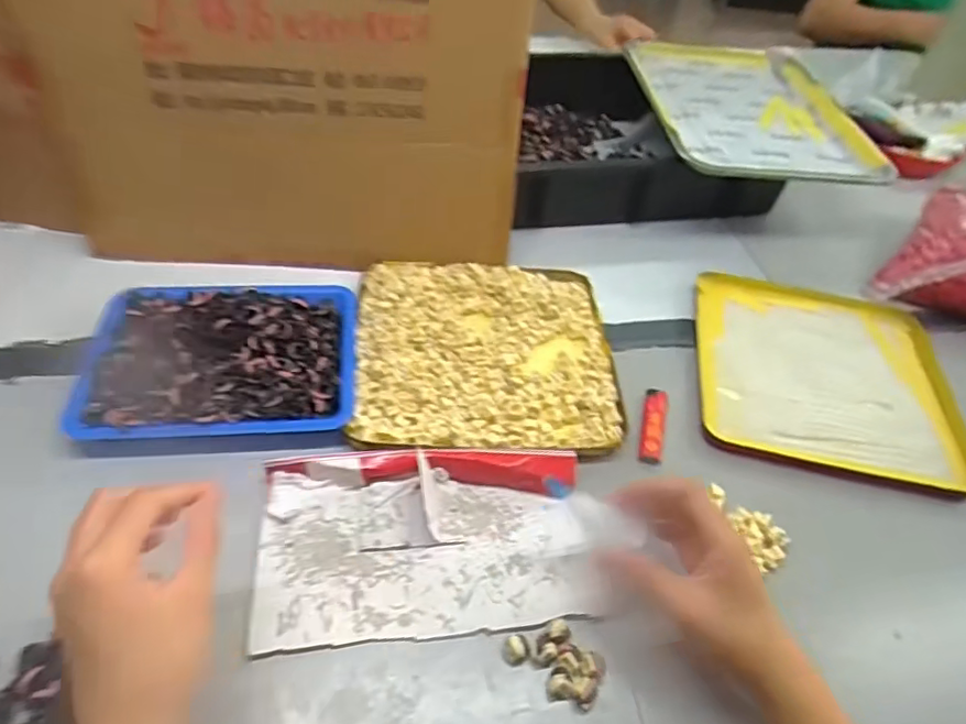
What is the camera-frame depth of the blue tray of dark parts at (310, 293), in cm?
54.2
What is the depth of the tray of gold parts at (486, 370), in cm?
59.3
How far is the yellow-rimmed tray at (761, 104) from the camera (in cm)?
83.3
